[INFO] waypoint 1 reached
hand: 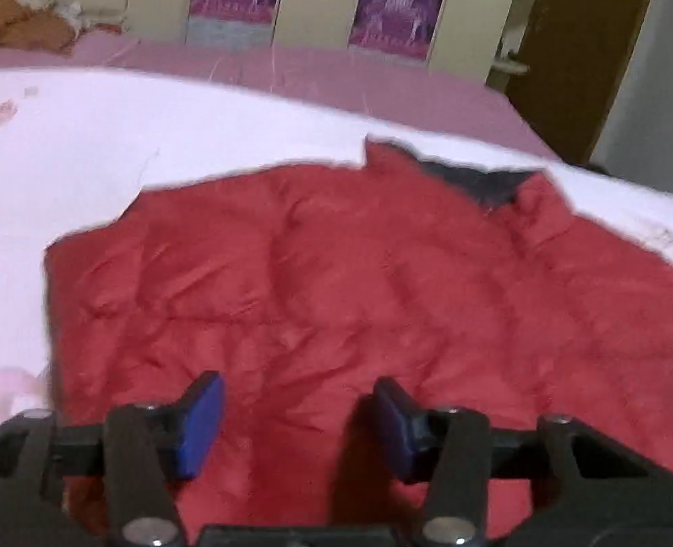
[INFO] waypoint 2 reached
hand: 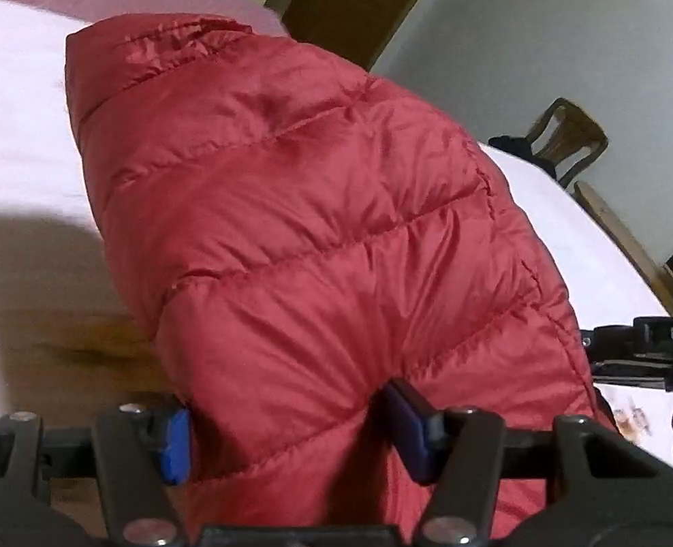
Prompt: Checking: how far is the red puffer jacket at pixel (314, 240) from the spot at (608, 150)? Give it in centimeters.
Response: 229.4 centimeters.

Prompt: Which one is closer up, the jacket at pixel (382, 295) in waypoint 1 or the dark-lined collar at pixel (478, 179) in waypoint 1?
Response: The jacket.

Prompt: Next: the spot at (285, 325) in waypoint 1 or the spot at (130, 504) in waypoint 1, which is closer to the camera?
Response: The spot at (130, 504) in waypoint 1.

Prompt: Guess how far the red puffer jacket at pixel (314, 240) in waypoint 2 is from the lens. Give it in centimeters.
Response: 13.7 centimeters.

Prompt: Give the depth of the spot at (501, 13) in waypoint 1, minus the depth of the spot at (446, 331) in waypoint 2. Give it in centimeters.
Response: 181.2 centimeters.

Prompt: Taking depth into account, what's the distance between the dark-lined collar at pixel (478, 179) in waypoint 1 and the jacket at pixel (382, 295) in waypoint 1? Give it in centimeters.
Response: 19.7 centimeters.

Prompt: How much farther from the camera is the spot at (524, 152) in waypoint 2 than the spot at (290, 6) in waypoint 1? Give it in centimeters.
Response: 29.3 centimeters.

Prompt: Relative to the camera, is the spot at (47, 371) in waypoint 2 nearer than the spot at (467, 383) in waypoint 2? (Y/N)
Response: N.

